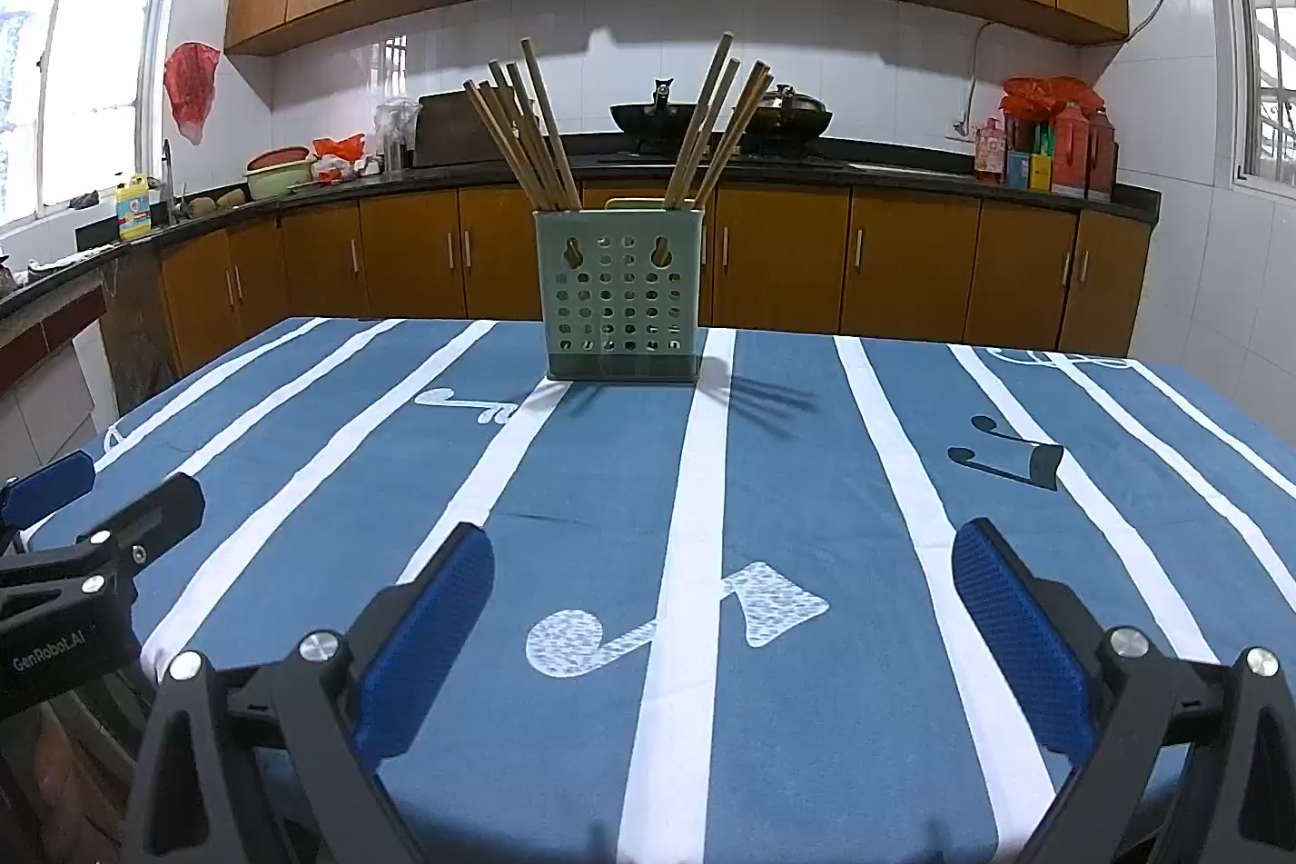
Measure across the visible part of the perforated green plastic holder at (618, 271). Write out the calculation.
Real size: about 12.9 cm
Edge pixels: (540, 289), (698, 291)
Size in pixels = sqrt((698 - 540)^2 + (291 - 289)^2) = 158 px
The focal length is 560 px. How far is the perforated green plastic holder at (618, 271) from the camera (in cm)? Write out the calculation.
Distance from the camera = focal length * real size / size in pixels = 560 * 12.9 / 158 = 45.7 cm
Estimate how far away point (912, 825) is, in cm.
13.8
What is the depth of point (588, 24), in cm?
177.5
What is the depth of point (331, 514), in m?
0.269
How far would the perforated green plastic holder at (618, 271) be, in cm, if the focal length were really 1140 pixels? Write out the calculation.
Distance from the camera = focal length * real size / size in pixels = 1140 * 12.9 / 158 = 93.1 cm
